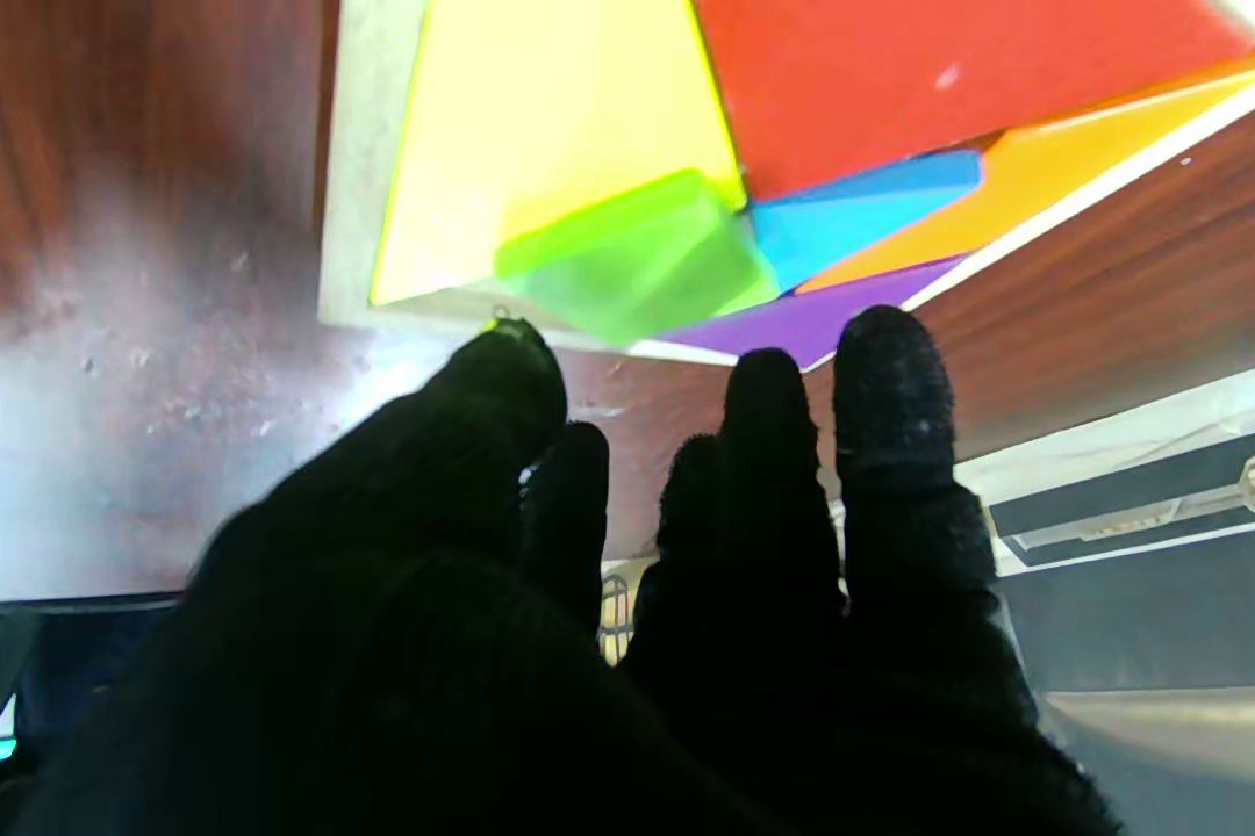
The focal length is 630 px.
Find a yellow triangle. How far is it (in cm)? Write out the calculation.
Pixel: (566, 112)
Edges: (400, 155), (709, 71)
Apparent size = √((709 − 400)² + (155 − 71)²) = 320 px
Real size ≈ 5.3 cm
Distance = focal length × real size / apparent size = 630 × 5.3 / 320 = 10.4 cm
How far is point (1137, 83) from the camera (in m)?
0.113
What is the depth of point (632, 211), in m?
0.126
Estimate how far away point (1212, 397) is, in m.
0.382
